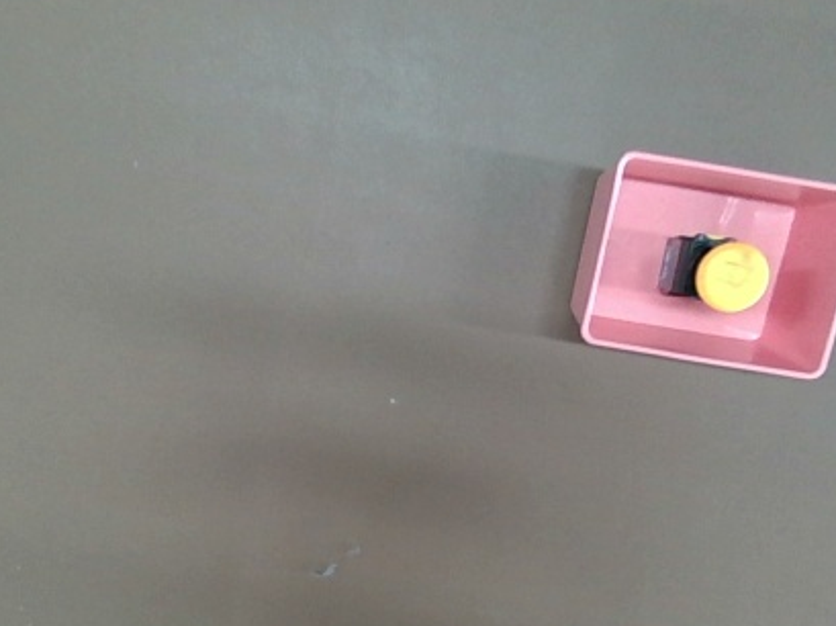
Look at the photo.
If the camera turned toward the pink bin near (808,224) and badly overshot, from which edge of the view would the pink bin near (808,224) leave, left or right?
left
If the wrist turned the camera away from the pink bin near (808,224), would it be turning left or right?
left
